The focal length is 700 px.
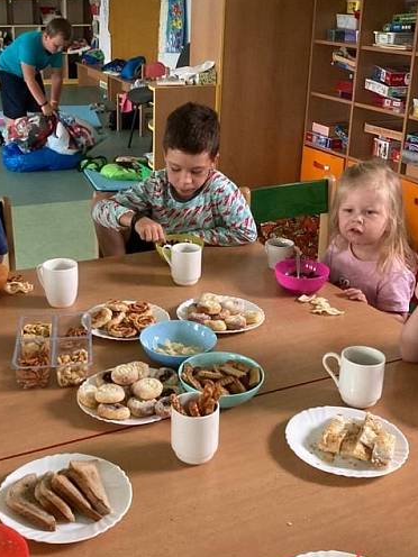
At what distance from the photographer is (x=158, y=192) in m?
2.22

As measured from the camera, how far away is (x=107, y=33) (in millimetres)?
8950

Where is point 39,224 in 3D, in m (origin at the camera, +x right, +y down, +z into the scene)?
(-1.07, -0.35, 4.37)

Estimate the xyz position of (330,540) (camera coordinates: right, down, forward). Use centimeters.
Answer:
(16, 35, 96)

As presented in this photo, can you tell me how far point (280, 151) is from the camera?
4753mm

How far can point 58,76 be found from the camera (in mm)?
5796

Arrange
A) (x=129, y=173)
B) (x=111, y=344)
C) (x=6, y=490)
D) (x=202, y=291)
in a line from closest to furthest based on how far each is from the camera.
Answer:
(x=6, y=490) < (x=111, y=344) < (x=202, y=291) < (x=129, y=173)

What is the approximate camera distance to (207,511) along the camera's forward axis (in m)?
1.00

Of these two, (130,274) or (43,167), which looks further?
(43,167)

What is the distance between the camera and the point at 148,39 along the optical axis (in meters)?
7.79

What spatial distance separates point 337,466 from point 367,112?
3573 mm

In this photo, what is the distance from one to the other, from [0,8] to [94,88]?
66.4 inches

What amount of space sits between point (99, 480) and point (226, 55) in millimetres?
3715

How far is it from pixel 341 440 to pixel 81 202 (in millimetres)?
3936

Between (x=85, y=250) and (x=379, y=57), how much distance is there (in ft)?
6.85

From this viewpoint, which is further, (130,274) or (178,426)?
(130,274)

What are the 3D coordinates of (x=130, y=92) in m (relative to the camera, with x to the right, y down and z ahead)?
(-0.69, -1.64, 6.10)

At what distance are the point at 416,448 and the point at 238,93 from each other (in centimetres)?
361

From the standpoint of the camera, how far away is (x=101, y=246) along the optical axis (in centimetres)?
234

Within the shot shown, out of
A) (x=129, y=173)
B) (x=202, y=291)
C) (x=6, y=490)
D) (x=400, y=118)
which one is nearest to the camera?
(x=6, y=490)

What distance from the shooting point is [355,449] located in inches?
44.6

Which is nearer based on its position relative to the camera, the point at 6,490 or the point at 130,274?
the point at 6,490

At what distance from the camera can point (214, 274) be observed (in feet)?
6.17
